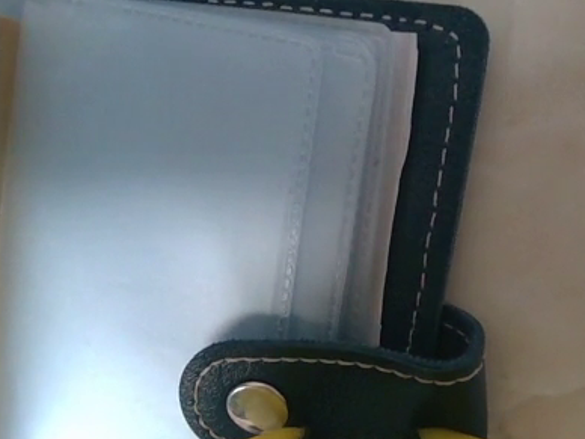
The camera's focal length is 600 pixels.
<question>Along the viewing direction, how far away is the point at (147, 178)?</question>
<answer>9.5 cm</answer>
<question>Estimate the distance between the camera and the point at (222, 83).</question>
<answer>8.8 cm</answer>
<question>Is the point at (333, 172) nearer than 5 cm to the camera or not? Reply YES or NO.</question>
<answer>NO</answer>
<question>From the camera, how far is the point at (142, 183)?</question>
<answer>9.5 cm</answer>
